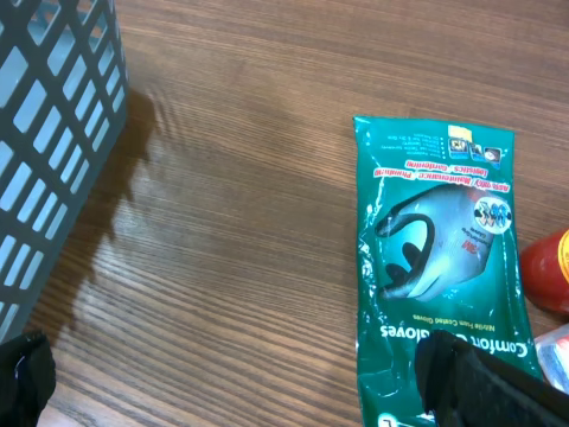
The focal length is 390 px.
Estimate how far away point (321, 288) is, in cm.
30.6
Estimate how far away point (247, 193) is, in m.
0.33
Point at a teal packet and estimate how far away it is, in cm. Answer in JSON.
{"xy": [438, 254], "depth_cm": 29.8}
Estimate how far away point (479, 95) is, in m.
0.37
